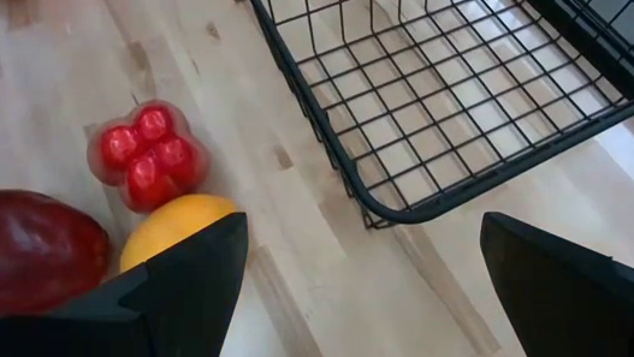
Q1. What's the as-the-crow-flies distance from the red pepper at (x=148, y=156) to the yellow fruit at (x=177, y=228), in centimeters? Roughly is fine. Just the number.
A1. 4

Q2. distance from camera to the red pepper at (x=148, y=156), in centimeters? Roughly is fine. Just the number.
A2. 23

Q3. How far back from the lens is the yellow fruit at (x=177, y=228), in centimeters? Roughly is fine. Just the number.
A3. 23

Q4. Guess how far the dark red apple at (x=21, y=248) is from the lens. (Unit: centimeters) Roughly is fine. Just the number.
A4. 22

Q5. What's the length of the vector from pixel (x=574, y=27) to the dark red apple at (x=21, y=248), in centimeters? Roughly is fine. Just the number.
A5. 43

